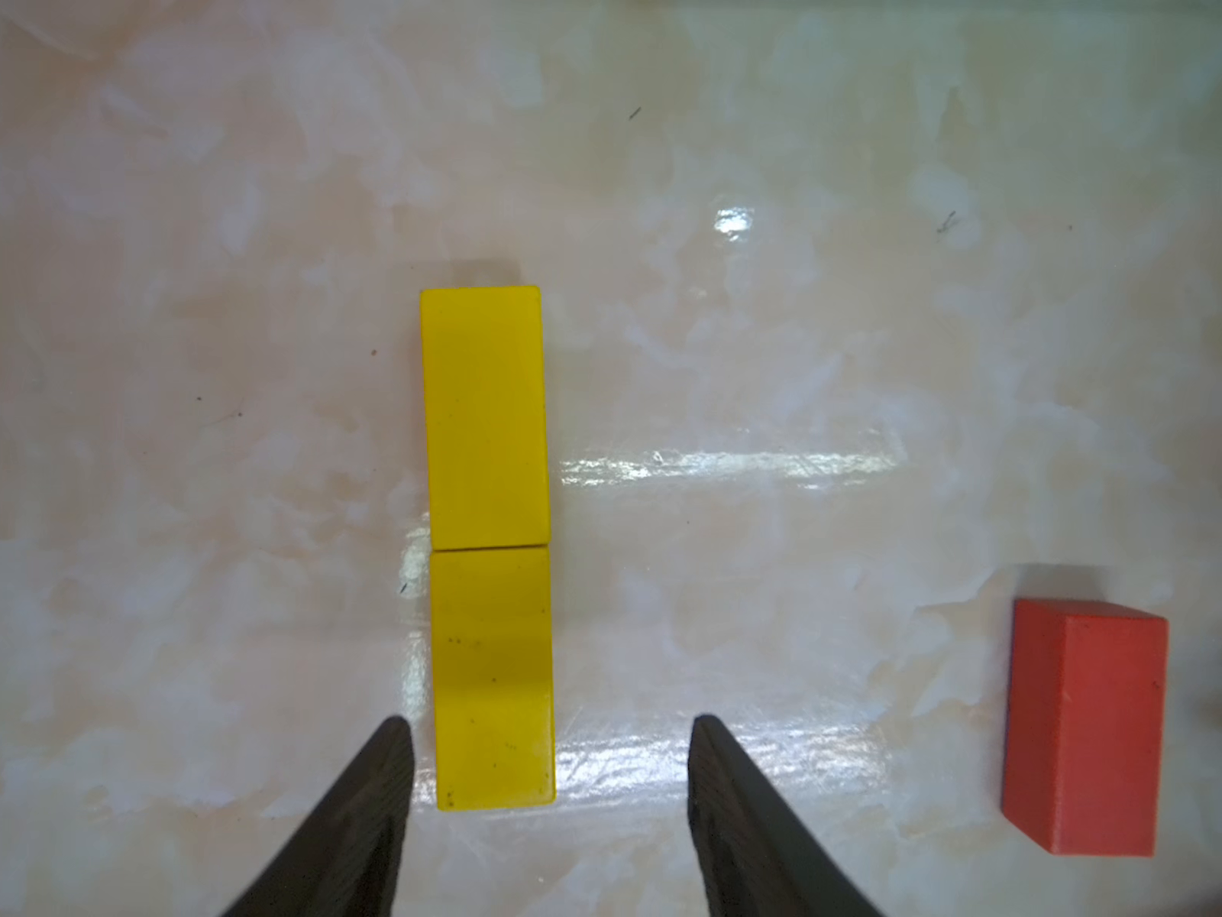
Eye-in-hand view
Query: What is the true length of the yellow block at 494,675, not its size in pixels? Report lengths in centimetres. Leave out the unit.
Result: 6.0
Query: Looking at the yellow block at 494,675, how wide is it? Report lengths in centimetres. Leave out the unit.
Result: 3.0
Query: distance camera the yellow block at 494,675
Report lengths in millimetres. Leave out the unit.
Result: 127
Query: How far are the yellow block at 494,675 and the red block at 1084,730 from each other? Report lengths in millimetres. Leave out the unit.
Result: 154
